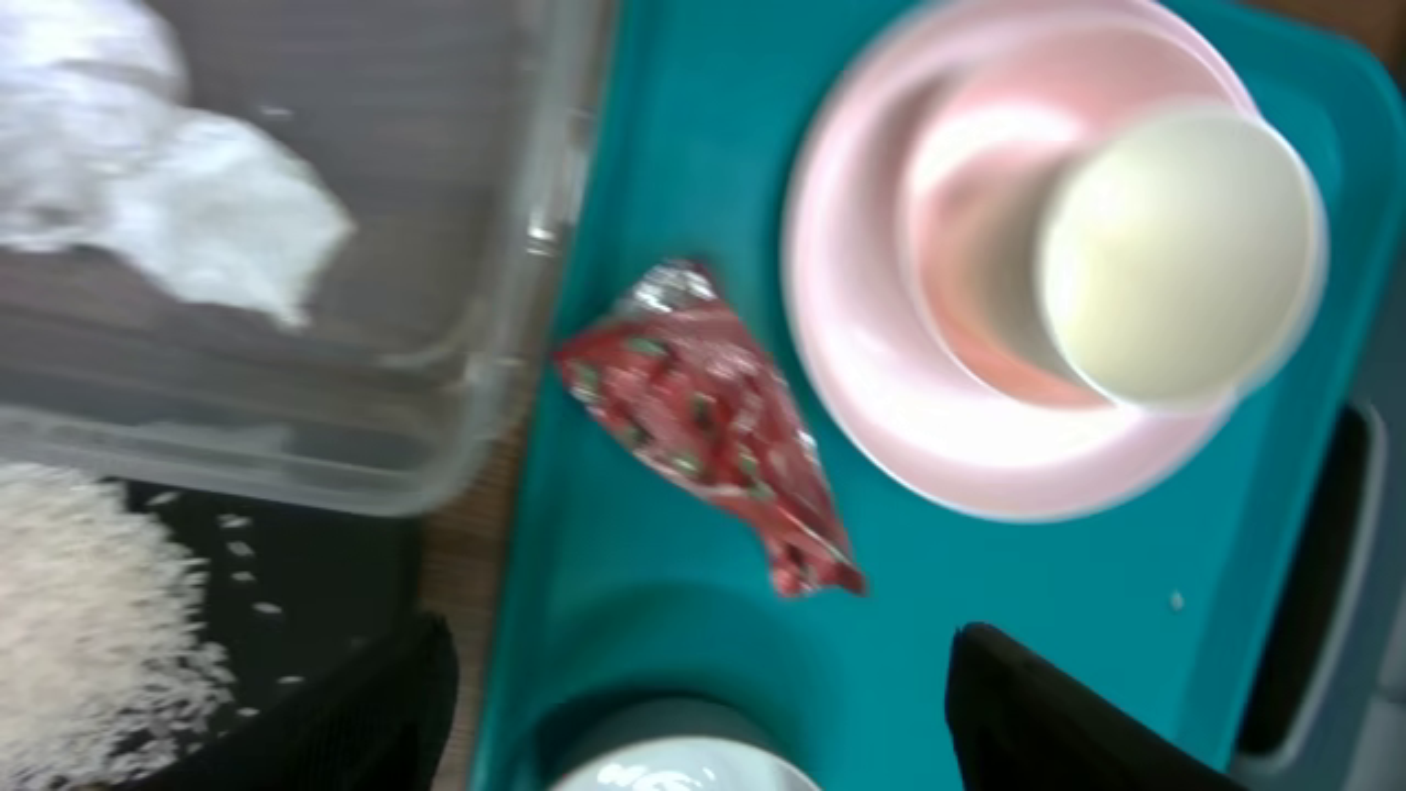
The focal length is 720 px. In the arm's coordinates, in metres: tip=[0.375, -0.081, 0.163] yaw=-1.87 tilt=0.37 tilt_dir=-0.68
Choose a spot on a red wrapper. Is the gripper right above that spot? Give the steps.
Red wrapper: at (671, 374)
Going straight down, the gripper lands at: (638, 450)
Gap right in the image ≈ 0.010 m
Gap up in the image ≈ 0.025 m
Image right, in the arm's axes = (cos(yaw), sin(yaw)) = (cos(-1.87), sin(-1.87)) = (-0.295, -0.956)
Image up, in the arm's axes = (-sin(yaw), cos(yaw)) = (0.956, -0.295)
Move = gap right × image right + gap up × image up = 0.010 × (-0.295, -0.956) + 0.025 × (0.956, -0.295) = (0.021, -0.017) m
Target = tip + move = (0.375, -0.081) + (0.021, -0.017) = (0.396, -0.098) m
Length of the move = √(0.021² + (-0.017)²) = 0.027 m
Lined up (within 0.02 m)? 0.027 ≥ 0.02, so no
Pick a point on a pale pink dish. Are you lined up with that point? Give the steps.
Pale pink dish: at (1018, 462)
Going straight down, the gripper lands at: (638, 450)
Gap right in the image ≈ 0.143 m
Gap up in the image ≈ -0.009 m
Image right, in the arm's axes = (cos(yaw), sin(yaw)) = (cos(-1.87), sin(-1.87)) = (-0.295, -0.956)
Image up, in the arm's axes = (-sin(yaw), cos(yaw)) = (0.956, -0.295)
Move = gap right × image right + gap up × image up = 0.143 × (-0.295, -0.956) + (-0.009) × (0.956, -0.295) = (-0.051, -0.134) m
Target = tip + move = (0.375, -0.081) + (-0.051, -0.134) = (0.324, -0.215) m
Length of the move = √((-0.051)² + (-0.134)²) = 0.143 m
Lined up (within 0.02 m)? 0.143 ≥ 0.02, so no
